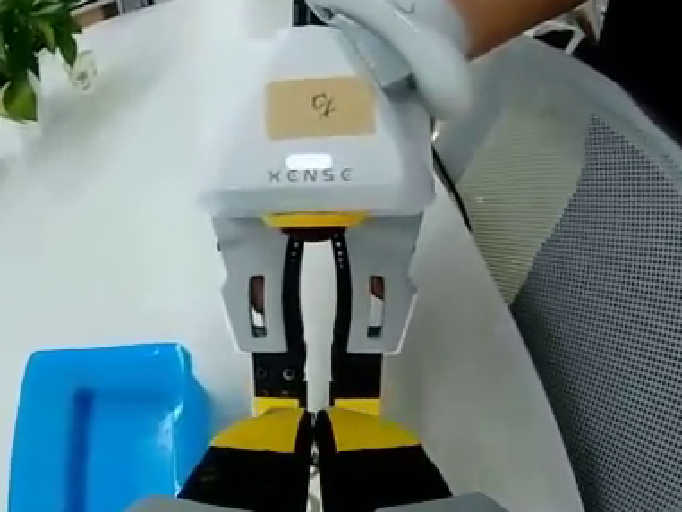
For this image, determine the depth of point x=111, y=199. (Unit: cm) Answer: Somewhere near 36.0cm.
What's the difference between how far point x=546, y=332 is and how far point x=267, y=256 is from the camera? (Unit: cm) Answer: About 12.0cm further away.
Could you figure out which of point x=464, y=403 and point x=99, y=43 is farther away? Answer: My answer is point x=99, y=43.
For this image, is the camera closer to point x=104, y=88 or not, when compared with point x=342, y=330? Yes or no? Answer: no
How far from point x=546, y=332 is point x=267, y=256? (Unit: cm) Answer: Best guess: 24.1cm.
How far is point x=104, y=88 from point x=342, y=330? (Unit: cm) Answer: ~73.0cm
